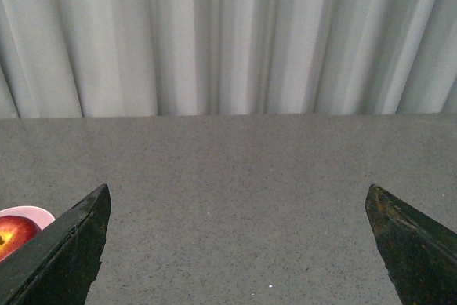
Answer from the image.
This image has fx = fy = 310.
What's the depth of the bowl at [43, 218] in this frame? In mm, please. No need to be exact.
410 millimeters
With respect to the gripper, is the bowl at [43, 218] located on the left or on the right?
left
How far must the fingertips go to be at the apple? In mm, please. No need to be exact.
326 millimeters
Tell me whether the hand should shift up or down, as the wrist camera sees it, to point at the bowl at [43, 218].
down
